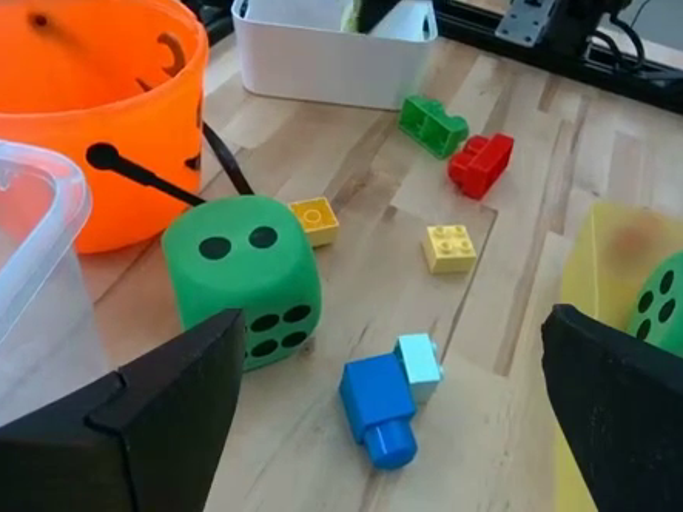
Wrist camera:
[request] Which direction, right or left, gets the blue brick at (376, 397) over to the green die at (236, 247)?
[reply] left
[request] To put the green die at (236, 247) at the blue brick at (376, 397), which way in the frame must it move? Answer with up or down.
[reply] down
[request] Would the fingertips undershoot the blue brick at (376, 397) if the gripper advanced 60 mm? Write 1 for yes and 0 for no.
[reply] 1
